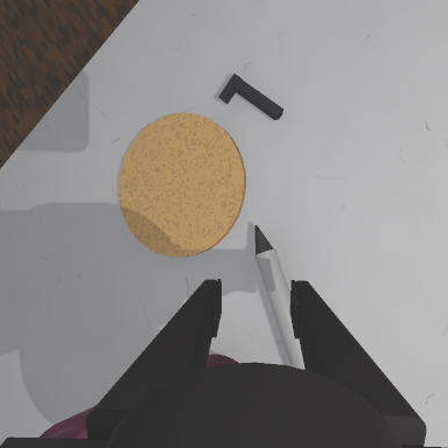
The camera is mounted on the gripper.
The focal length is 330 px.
<question>Compute the displacement from the fingertips to the hex key in the end-effector frame. Roughly is fine.</question>
<answer>That's 0 inches left, 4 inches up and 3 inches forward.</answer>
<question>How far forward is the marker, measured from the fingertips along where the gripper points? Roughly is fine.</question>
<answer>Around 1 inch to go.</answer>
<question>Where is the coaster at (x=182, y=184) left-right relative to the gripper fingers, and how far? Roughly is fine.</question>
<answer>2 inches left.</answer>
<question>sideways + vertical offset from gripper axis to the surface at (x=422, y=216)
Roughly is fine.</question>
<answer>That's 3 inches right and 1 inch up.</answer>
